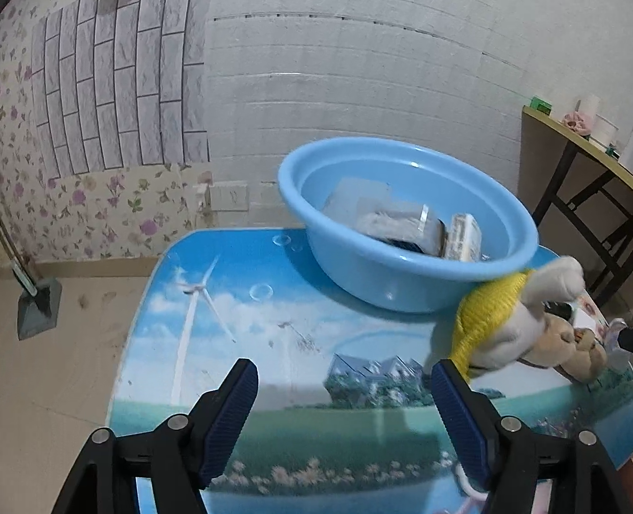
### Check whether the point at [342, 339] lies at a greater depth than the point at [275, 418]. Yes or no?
yes

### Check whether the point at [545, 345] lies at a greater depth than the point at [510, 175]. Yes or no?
no

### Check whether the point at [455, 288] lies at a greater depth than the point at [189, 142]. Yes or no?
no

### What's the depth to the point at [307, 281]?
~28.2 centimetres

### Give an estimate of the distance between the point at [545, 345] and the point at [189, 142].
~85.2 centimetres

